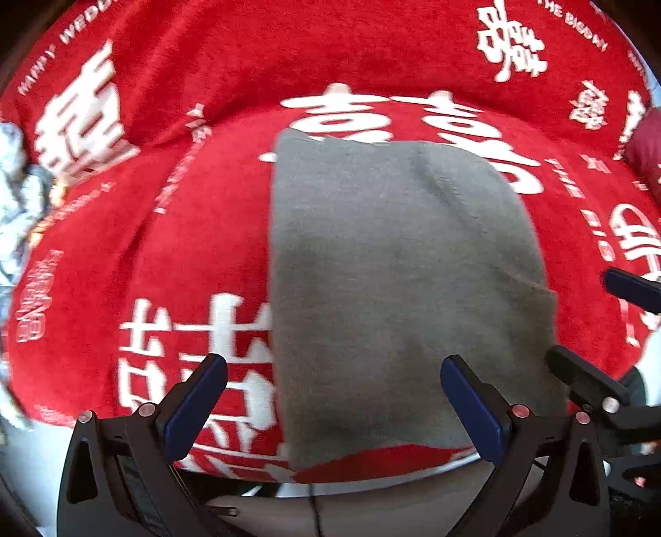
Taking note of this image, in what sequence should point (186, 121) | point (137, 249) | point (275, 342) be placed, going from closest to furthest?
point (275, 342) < point (137, 249) < point (186, 121)

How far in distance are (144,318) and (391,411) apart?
0.233m

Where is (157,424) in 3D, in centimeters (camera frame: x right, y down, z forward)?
(-5.5, 4.5, 5.7)

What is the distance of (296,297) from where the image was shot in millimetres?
149

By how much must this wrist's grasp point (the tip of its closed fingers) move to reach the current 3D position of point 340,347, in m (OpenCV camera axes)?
(0.005, 0.002, 0.005)

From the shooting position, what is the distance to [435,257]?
15.6 centimetres

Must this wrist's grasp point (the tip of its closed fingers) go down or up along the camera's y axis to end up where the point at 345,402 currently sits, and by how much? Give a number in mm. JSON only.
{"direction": "down", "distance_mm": 30}

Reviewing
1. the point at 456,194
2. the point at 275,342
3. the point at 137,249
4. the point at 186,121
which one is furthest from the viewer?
the point at 186,121

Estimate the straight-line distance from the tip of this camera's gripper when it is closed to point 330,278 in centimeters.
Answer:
4.2

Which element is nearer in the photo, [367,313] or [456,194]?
[367,313]

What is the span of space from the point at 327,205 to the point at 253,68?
31.1cm

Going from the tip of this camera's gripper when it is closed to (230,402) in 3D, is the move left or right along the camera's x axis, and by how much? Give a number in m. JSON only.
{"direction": "left", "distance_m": 0.078}

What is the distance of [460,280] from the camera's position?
5.81 inches

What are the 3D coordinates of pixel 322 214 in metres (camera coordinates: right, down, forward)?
(-0.006, -0.046, 0.173)

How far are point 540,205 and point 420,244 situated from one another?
214mm

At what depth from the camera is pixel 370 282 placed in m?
0.150

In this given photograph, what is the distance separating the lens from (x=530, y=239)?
15.3 cm

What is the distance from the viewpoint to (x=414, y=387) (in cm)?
12.5

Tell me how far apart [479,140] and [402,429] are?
0.376 m

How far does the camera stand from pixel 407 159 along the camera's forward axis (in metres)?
0.209

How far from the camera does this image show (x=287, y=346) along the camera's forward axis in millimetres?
139

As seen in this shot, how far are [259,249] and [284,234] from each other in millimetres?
54

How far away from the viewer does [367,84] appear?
33.0 cm

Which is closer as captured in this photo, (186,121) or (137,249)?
(137,249)

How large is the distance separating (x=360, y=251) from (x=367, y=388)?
0.083 metres

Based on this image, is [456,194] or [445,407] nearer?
[445,407]

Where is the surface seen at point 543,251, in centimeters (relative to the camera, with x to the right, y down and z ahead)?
(21.9, -3.0, 19.4)
